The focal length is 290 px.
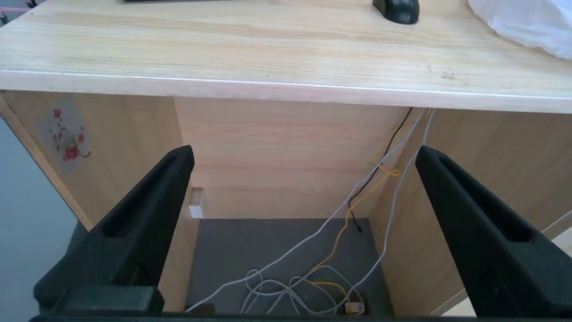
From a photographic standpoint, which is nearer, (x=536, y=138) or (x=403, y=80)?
(x=403, y=80)

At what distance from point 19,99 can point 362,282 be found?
1.15 meters

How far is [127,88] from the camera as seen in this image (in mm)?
269

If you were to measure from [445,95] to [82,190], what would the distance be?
48.3 cm

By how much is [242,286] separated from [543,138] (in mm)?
976

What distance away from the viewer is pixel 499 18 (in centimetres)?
40.8

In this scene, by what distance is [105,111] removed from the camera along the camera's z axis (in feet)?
1.54

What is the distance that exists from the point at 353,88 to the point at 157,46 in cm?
20.3

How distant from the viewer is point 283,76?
0.924 feet

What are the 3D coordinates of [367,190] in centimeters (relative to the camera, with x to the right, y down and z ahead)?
(32.6, 9.3, 119.5)

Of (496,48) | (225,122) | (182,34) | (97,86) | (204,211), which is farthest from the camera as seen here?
(204,211)

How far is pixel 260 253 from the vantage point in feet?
3.92

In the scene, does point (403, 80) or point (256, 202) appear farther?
point (256, 202)

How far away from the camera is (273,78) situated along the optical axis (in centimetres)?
27.7

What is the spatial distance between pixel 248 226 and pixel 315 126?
55.4 cm

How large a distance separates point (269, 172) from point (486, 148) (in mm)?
651

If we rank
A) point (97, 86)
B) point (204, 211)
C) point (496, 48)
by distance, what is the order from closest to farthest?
1. point (97, 86)
2. point (496, 48)
3. point (204, 211)

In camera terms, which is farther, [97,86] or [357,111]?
[357,111]

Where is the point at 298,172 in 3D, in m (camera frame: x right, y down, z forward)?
(0.045, 0.021, 1.090)

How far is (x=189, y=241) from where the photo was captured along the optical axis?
1.08m

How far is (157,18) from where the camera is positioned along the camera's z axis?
35.8cm

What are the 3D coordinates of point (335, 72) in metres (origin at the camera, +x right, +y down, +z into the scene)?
(0.050, -0.093, 0.298)

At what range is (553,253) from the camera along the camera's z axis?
0.08 m
